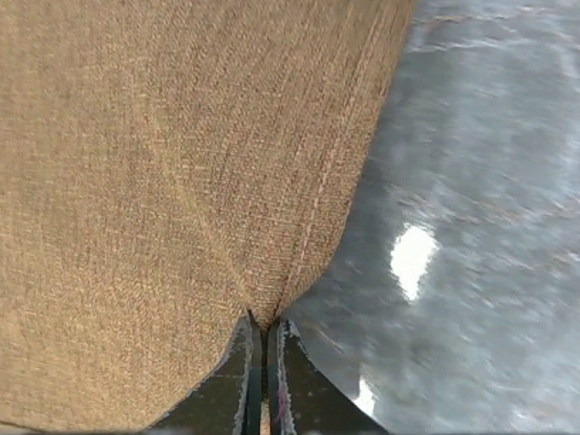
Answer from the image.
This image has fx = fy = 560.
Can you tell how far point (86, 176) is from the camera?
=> The camera is separated from point (86, 176) by 222 mm.
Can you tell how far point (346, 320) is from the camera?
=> The camera is separated from point (346, 320) by 226 mm.
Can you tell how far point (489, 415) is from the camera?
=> The camera is separated from point (489, 415) by 225 mm.
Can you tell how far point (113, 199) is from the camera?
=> The camera is separated from point (113, 199) by 221 mm.
